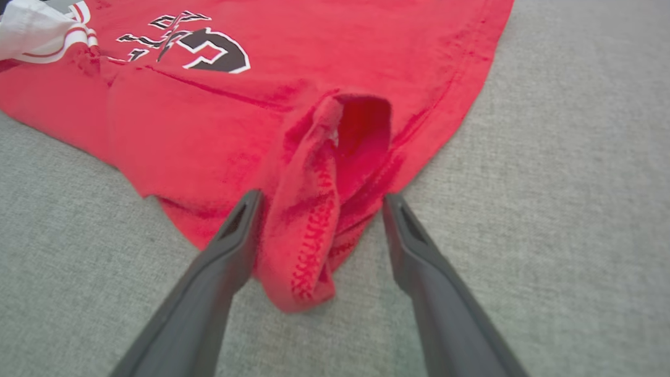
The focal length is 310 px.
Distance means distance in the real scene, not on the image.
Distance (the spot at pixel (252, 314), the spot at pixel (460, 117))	13 centimeters
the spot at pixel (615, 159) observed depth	13 centimeters
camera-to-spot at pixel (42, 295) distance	12 centimeters
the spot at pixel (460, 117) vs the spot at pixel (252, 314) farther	the spot at pixel (460, 117)
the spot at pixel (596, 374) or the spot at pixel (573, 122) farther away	the spot at pixel (573, 122)
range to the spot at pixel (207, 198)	13 centimeters
